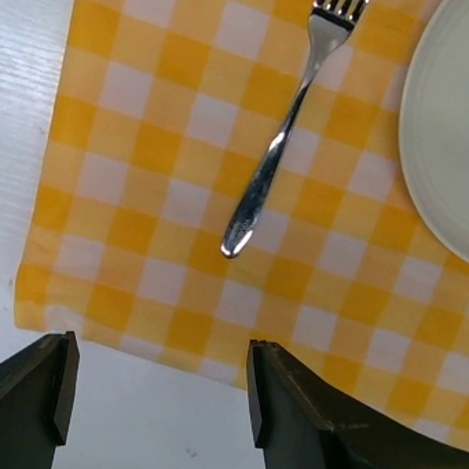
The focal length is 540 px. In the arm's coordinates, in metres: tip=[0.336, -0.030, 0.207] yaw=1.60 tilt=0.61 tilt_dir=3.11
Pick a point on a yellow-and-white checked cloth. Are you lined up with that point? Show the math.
Yellow-and-white checked cloth: at (187, 44)
Where the gripper would land if lowered vertically: (158, 235)
Gap right in the image ≈ 0.016 m
Gap up in the image ≈ 0.107 m
Image right, in the arm's axes = (cos(yaw), sin(yaw)) = (cos(1.60), sin(1.60)) = (-0.029, 1.000)
Image up, in the arm's axes = (-sin(yaw), cos(yaw)) = (-1.000, -0.029)
Move = gap right × image right + gap up × image up = 0.016 × (-0.029, 1.000) + 0.107 × (-1.000, -0.029) = (-0.107, 0.013) m
Goal = tip + move = (0.336, -0.030) + (-0.107, 0.013) = (0.229, -0.017) m
Distance to move = √((-0.107)² + 0.013²) = 0.108 m
Lined up (within 0.02 m)? 0.108 ≥ 0.02, so no
